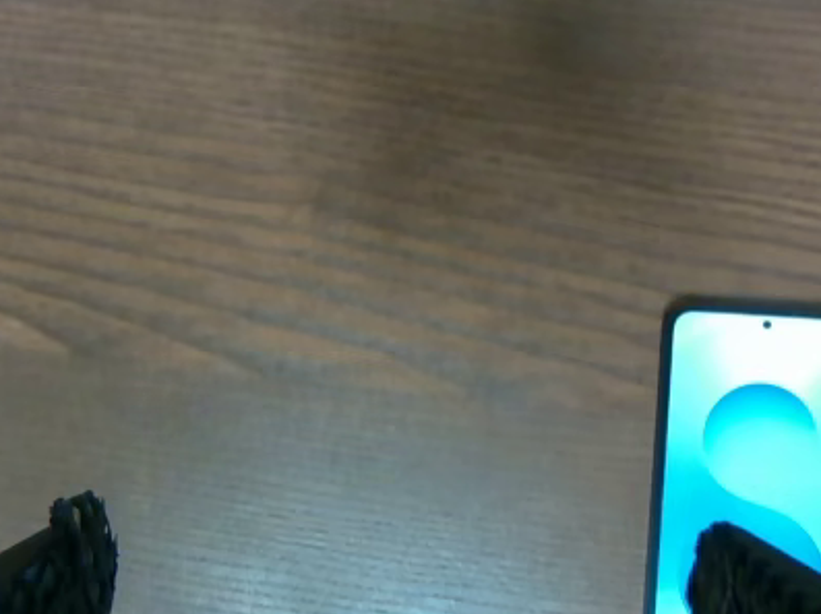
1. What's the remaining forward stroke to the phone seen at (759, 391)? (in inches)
Along the tool axis, the phone sits beyond the tool tip by 6 inches.
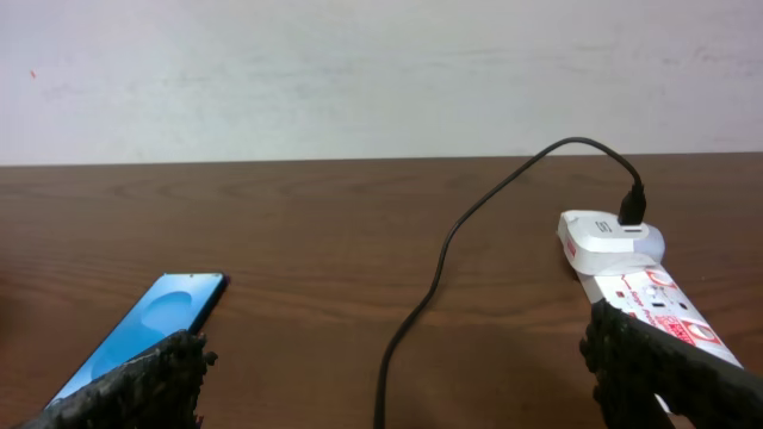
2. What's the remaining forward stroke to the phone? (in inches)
Along the tool axis, the phone sits beyond the tool tip by 8 inches.
